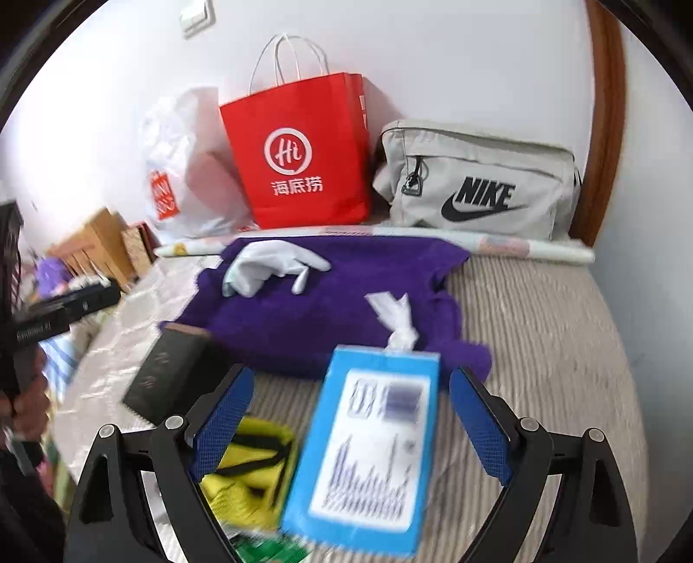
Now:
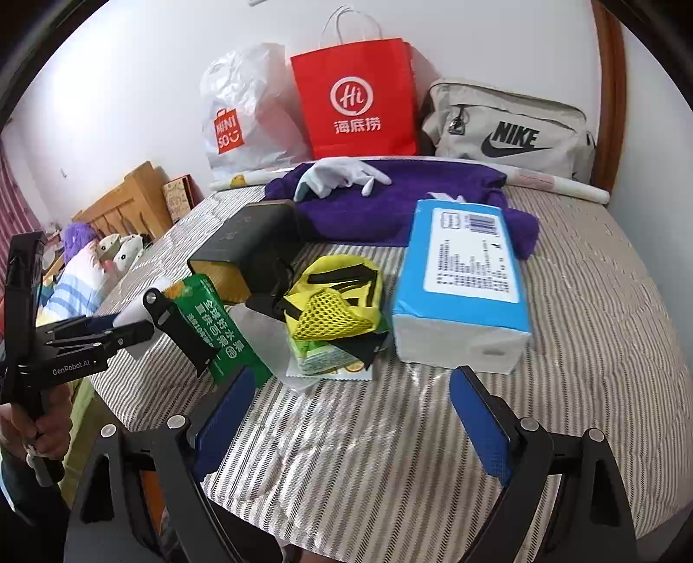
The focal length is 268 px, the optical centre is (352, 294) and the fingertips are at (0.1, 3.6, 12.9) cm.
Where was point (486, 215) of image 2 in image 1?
[413, 380]
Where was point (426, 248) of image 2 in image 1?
[324, 447]
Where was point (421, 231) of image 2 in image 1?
[326, 413]
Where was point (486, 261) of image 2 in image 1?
[388, 473]
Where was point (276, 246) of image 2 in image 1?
[197, 389]
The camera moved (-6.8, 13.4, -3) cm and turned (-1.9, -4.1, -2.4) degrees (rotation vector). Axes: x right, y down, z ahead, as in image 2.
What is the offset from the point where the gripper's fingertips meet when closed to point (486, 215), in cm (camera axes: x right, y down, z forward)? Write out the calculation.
Same point in image 1: (413, 380)
Lens distortion: too large to triangulate
Estimated depth ~ 21.9 cm
Right of the camera ~ 12.4 cm
Down from the camera ~ -7.4 cm
Offset = (right, down, depth) - fingertips = (12.4, -7.4, 21.9) - (0.1, 3.6, 12.9) = (12.3, -11.0, 9.0) cm
If I closed now, would that point be between the fingertips? no
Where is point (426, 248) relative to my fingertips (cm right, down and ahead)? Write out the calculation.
Same point in image 1: (324, 447)
Lens distortion: too large to triangulate
Estimated depth ~ 19.4 cm
Right of the camera ~ 5.6 cm
Down from the camera ~ -3.5 cm
Offset = (right, down, depth) - fingertips = (5.6, -3.5, 19.4) - (0.1, 3.6, 12.9) = (5.5, -7.1, 6.5) cm
If I closed now, would that point be between the fingertips? no
